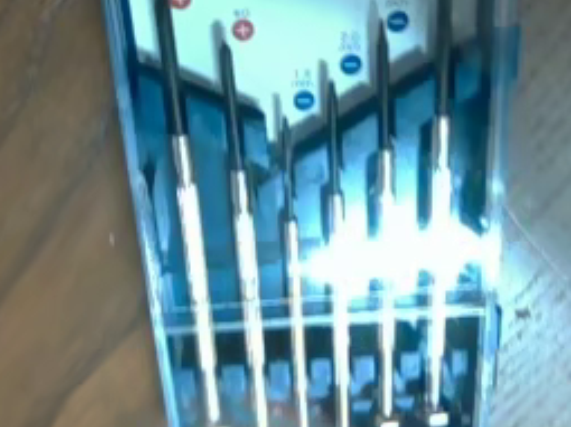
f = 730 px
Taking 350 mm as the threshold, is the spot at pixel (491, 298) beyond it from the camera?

nope

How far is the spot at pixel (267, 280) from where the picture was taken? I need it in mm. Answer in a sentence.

It's roughly 156 mm from the lens.

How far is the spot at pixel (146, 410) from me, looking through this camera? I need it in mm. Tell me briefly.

Depth: 183 mm.

